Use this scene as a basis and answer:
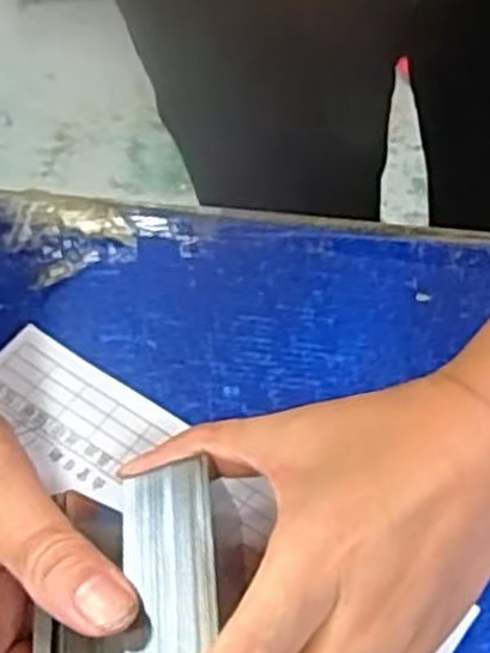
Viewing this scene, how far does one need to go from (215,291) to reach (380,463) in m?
0.142

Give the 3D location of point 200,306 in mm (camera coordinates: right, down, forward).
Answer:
(-17, -8, 363)

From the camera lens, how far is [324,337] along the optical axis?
34.5 cm

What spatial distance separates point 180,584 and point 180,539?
0.014m

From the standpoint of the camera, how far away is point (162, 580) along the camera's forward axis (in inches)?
9.53

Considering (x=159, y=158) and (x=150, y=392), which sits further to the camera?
(x=159, y=158)

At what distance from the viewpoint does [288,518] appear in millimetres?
233

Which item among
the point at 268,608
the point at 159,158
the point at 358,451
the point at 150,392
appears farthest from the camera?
the point at 159,158

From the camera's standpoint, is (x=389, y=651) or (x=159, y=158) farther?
(x=159, y=158)

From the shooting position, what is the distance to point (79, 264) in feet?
1.275

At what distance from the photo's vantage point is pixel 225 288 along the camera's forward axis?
367 mm

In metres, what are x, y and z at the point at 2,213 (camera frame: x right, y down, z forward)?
(-0.107, -0.049, 0.413)

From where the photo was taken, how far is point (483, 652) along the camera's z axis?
0.261 meters

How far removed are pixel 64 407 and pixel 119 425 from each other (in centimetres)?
2.4

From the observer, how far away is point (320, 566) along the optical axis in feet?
0.721

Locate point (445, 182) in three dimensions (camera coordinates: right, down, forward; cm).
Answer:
(14.5, -10.3, 62.7)

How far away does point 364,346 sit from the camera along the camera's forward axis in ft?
1.114

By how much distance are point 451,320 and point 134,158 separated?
1.297m

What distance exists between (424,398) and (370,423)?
0.018 m

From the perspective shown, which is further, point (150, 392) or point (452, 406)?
point (150, 392)

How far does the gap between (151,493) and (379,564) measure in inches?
2.94

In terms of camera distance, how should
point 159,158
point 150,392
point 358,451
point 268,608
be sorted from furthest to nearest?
point 159,158
point 150,392
point 358,451
point 268,608

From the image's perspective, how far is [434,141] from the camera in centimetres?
63.5
